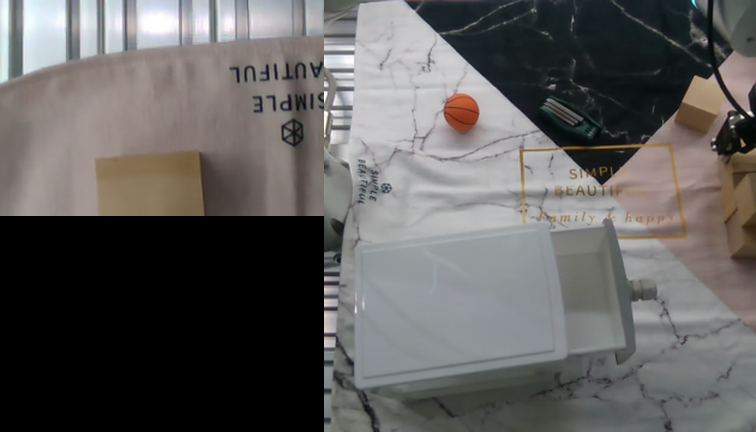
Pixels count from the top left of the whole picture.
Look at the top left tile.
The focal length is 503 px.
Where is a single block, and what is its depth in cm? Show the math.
Pixel: (151, 205)
Edges: (99, 215), (204, 206)
Size in the image = √((204 - 99)² + (215 - 206)²) = 105 px
Physical size ≈ 5.9 cm
Distance = focal length · physical size / size in the image = 503 · 5.9 / 105 = 28.3 cm
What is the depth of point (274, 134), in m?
0.318
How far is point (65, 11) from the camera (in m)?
0.351
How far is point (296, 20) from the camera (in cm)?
34.7
